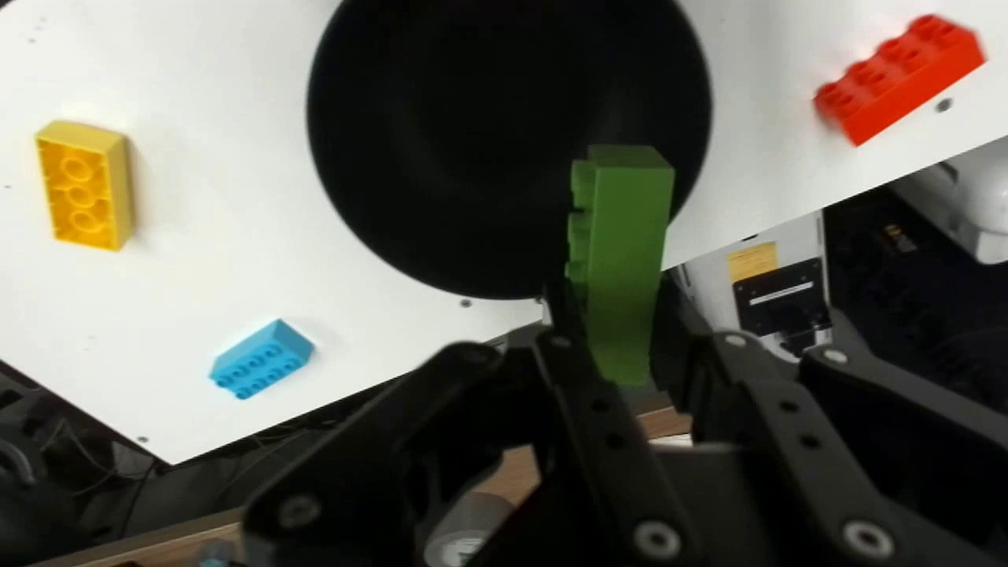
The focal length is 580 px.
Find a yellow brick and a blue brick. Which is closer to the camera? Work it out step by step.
Yellow brick: at (82, 150), depth ≈ 28.4 cm
Blue brick: at (261, 361), depth ≈ 37.9 cm
Compare the depths: 28.4 < 37.9
Closer: yellow brick
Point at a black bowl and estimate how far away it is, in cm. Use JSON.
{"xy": [470, 89], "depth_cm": 29.1}
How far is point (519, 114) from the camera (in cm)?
30.0
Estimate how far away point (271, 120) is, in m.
0.300
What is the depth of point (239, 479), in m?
1.654
